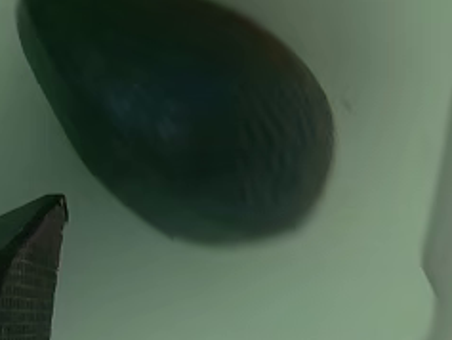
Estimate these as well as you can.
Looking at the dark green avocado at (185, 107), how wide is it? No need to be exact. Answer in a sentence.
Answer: Width-wise, the dark green avocado at (185, 107) comes in at 58 millimetres.
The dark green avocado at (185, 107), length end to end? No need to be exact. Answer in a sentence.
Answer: The longest measurement of the dark green avocado at (185, 107) is around 93 millimetres.
